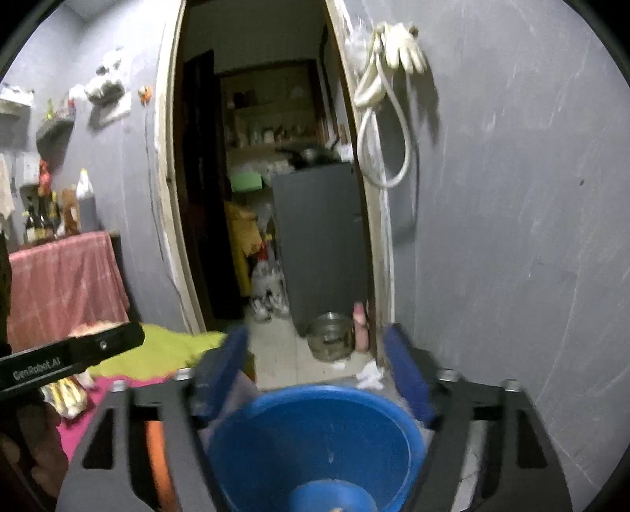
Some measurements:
Operator: What's the camera depth reading for pixel (x=482, y=254)?
Robot: about 44.2 centimetres
Operator: how far pixel (x=282, y=359) from pixel (x=254, y=175)
Robot: about 135.3 centimetres
Operator: Could you work out the distance between pixel (x=363, y=380) and pixel (x=482, y=254)?
Robot: about 65.3 centimetres
